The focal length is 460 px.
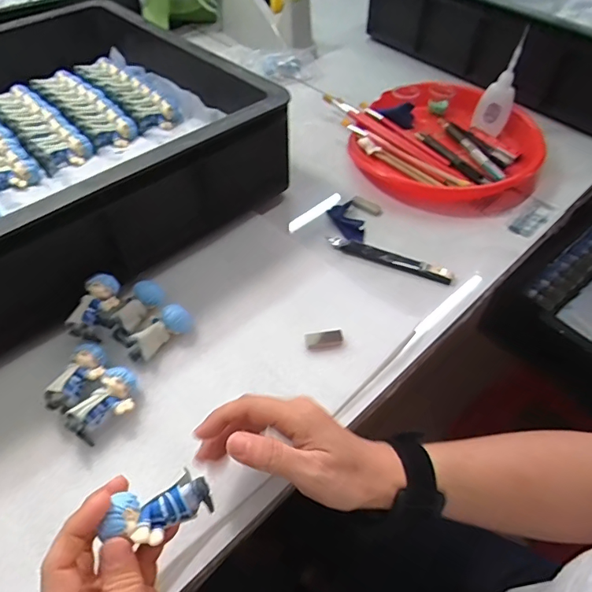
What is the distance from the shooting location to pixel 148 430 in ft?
1.244

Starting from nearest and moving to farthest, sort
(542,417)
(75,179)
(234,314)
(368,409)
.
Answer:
1. (368,409)
2. (234,314)
3. (75,179)
4. (542,417)

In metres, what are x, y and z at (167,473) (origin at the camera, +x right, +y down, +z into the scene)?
(-0.098, 0.136, 0.354)

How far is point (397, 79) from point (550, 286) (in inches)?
18.45

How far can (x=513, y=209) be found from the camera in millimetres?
550

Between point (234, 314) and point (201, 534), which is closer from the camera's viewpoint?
point (201, 534)

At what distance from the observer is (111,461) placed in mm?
363

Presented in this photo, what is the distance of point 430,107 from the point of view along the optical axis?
679 mm

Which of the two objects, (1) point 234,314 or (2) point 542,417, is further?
(2) point 542,417

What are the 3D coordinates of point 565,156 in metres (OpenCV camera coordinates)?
(0.393, -0.204, 0.675)

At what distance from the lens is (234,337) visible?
44.0 centimetres

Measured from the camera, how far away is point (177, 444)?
37.0cm

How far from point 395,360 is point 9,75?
27.37 inches

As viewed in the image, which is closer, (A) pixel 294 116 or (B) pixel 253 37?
(A) pixel 294 116

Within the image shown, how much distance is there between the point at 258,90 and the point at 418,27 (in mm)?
446

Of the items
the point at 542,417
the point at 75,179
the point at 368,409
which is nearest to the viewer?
the point at 368,409

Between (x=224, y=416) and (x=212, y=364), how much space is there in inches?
4.84

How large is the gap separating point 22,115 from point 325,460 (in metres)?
0.576

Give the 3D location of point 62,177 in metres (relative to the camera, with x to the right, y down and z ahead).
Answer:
(-0.271, -0.138, 0.538)

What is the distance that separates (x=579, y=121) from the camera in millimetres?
637

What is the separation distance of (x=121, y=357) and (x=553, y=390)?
59.9 centimetres

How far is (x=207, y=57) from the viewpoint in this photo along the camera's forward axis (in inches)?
21.89

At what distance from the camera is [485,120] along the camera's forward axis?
25.26 inches
